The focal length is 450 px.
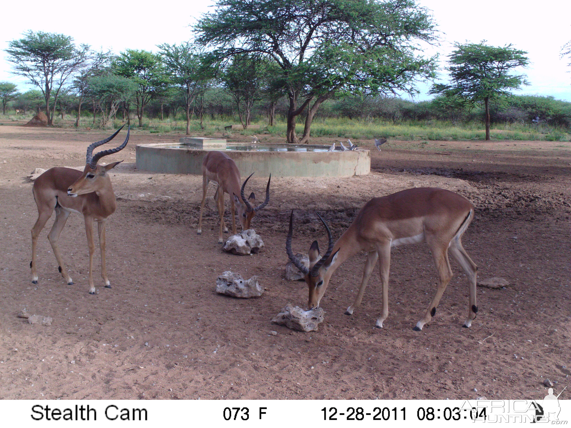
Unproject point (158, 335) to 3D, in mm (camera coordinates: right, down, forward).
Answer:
(-1059, 1012, 3781)

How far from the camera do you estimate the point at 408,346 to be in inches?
147

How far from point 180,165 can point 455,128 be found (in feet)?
93.1

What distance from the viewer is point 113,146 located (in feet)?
59.7

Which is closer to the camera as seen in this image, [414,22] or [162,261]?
[162,261]

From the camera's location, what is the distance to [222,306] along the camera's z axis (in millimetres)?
4457

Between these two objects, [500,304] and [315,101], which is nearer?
[500,304]

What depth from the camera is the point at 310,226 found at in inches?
292

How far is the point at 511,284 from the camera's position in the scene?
502cm

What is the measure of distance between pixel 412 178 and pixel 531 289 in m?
6.82

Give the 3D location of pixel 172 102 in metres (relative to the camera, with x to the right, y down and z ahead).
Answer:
(-11.43, -11.33, 45.97)

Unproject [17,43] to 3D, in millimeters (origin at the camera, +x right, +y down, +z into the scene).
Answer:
(-20997, -13364, 35625)

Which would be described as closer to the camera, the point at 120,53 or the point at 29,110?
the point at 120,53

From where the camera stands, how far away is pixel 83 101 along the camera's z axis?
4144 cm

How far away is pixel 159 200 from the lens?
29.0ft

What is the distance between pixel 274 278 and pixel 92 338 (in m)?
2.20

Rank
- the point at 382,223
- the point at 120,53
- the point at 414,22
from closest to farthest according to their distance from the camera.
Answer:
the point at 382,223 → the point at 414,22 → the point at 120,53

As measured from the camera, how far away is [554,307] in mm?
4418

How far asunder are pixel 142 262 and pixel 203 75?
1597cm

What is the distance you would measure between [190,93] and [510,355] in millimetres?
29431

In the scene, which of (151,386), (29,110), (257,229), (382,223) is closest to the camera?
(151,386)

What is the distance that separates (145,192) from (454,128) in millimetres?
29369

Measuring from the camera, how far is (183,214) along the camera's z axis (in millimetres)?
8070
